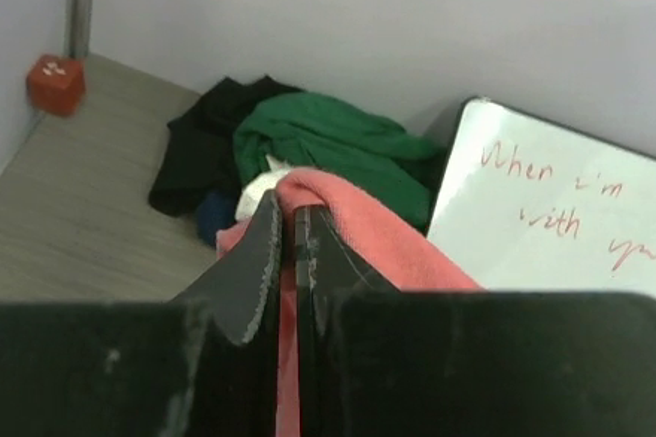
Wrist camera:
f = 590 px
(1) is the small red cube at (52, 85) over 10 centimetres wide
Solution: nope
